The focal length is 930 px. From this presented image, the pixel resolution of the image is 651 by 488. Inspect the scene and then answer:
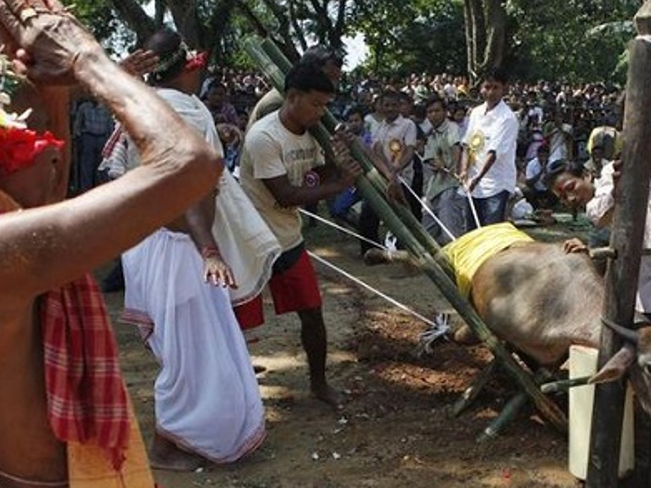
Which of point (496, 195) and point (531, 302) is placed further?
point (496, 195)

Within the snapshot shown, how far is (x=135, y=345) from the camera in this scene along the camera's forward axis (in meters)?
6.40

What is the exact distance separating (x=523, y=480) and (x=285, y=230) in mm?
1769

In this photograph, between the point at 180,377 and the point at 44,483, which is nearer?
the point at 44,483

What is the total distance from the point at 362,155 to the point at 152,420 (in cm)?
184

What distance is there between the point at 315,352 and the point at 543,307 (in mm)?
1310

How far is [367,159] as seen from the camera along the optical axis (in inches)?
208

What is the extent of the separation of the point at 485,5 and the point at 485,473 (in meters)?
19.5

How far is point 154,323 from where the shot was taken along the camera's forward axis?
13.8 ft

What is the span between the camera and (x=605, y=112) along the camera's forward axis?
58.5 ft

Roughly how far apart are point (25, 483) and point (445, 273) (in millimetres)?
3451

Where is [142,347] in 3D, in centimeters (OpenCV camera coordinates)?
(-124, 70, 636)

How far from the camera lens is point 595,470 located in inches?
154

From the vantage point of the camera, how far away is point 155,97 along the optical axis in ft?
5.29

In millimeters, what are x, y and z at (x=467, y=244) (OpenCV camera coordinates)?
(813, 0, 5310)

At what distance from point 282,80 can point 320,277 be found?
3.60 meters

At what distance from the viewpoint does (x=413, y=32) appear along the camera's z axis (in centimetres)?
3812

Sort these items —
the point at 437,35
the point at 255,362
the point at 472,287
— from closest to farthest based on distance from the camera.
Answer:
1. the point at 472,287
2. the point at 255,362
3. the point at 437,35

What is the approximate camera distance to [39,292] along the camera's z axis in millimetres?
1540

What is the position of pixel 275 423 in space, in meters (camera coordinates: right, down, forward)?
(-0.27, 0.96, 4.97)

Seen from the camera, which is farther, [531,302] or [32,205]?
[531,302]

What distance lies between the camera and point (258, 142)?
192 inches

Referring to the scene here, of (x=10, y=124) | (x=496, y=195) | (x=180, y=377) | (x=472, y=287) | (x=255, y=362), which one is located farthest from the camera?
(x=496, y=195)
